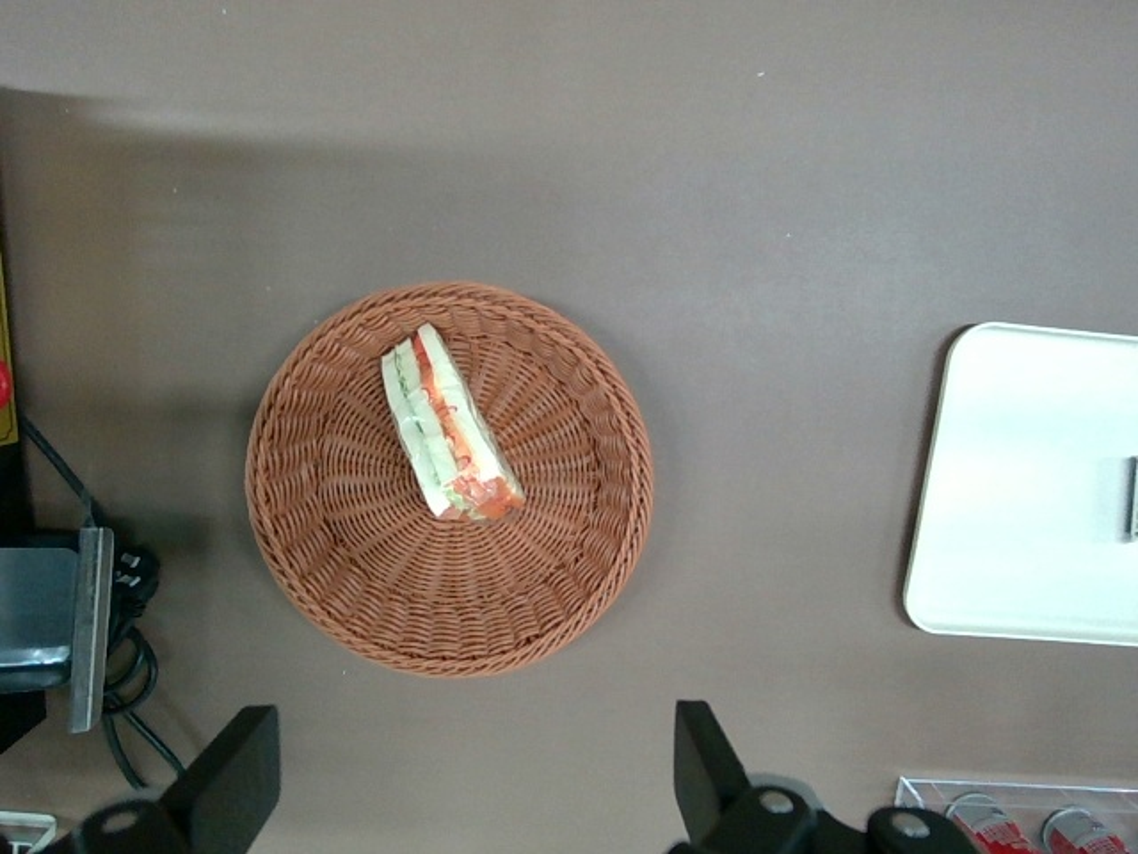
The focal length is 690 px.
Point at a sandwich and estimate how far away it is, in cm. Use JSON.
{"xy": [448, 429], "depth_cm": 44.2}
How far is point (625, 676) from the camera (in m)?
0.59
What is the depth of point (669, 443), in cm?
55.7
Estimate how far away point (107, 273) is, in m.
0.51
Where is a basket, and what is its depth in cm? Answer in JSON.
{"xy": [336, 588], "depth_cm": 52.5}
